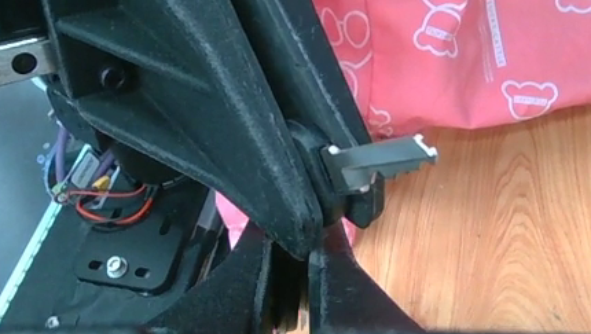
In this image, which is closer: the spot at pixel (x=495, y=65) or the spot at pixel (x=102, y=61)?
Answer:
spot at pixel (x=102, y=61)
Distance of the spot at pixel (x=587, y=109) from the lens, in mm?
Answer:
383
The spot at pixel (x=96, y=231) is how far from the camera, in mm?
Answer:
408
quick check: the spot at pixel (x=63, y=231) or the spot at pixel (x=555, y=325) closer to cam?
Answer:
spot at pixel (x=555, y=325)
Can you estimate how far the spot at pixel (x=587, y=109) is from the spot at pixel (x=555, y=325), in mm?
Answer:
153
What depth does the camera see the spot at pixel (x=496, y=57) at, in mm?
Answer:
354
